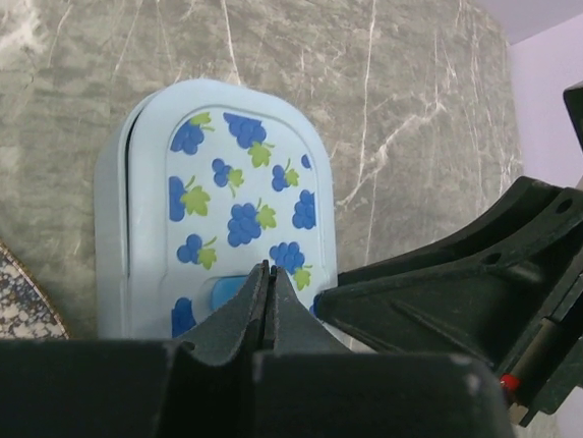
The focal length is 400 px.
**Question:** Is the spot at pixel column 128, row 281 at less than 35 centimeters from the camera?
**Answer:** Yes

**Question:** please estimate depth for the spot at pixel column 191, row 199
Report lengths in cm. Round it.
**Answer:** 16 centimeters

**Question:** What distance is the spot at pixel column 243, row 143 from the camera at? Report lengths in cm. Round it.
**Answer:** 18 centimeters

